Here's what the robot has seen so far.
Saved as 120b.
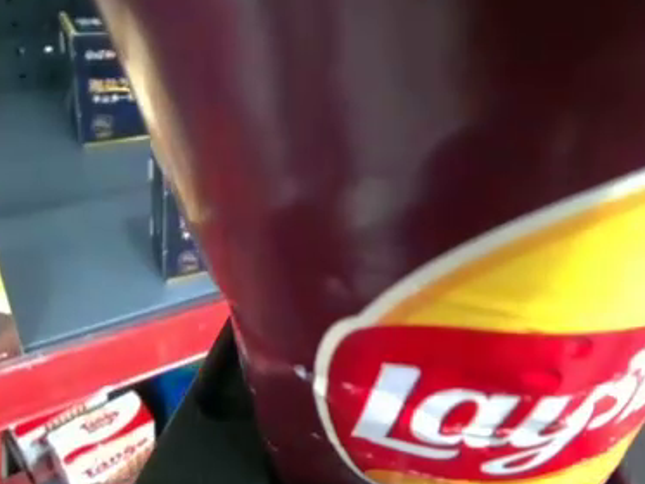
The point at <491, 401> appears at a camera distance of 5.3 cm.
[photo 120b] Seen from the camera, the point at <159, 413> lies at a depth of 66.5 cm.
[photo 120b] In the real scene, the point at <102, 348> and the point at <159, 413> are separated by 30.8 cm, point to point.
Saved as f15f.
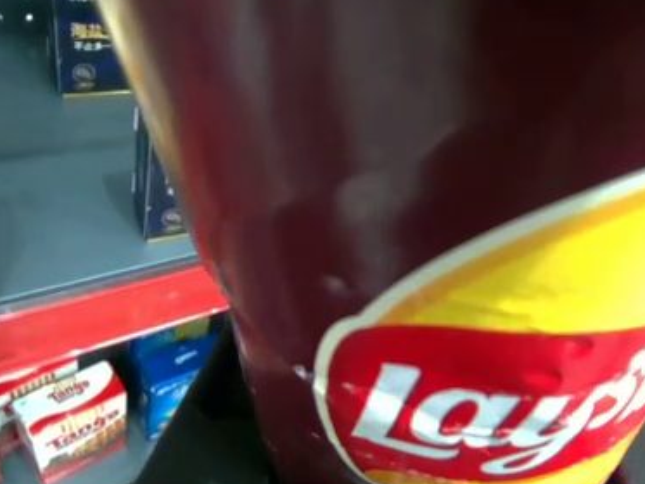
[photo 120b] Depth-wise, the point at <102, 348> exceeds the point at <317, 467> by 32.0 cm.
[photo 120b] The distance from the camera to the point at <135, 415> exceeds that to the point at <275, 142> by 57.7 cm.
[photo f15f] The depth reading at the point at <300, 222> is 4.6 cm.
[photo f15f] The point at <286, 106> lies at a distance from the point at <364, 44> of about 0.7 cm.
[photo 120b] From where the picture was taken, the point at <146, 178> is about 49.7 cm away.
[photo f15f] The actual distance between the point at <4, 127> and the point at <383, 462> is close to 46.4 cm.
